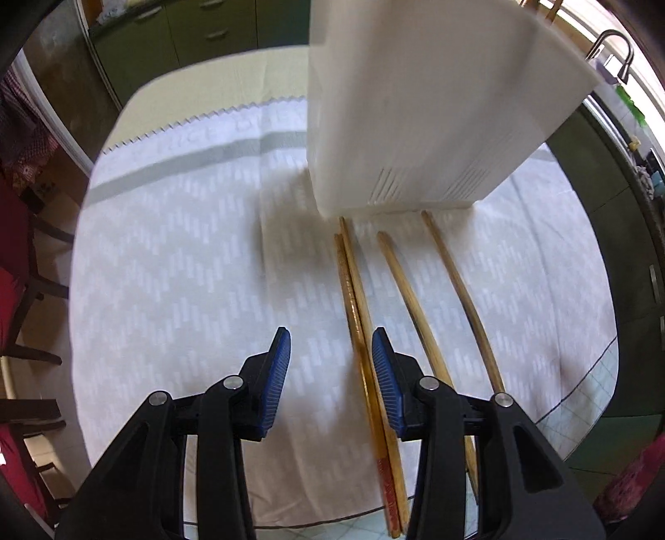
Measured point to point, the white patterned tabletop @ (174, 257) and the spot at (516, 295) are 0.261 m apart.
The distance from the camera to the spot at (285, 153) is 0.184 m.
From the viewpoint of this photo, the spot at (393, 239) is 0.170 m away.
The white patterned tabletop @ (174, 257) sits 0.152 m from the camera.
